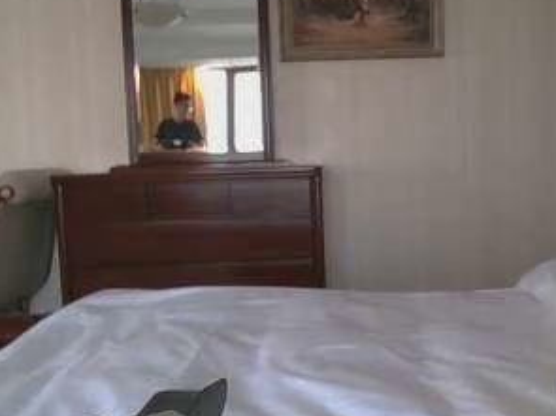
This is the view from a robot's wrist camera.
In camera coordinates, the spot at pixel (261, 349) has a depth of 1.24 m.
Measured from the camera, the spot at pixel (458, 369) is 1.06 m away.
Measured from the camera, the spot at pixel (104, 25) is 3.65 m away.
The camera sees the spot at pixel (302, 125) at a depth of 3.63 m.
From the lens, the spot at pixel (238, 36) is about 3.58 m away.
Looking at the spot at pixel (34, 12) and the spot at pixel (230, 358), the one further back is the spot at pixel (34, 12).
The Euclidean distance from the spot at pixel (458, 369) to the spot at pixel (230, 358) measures 0.36 m.
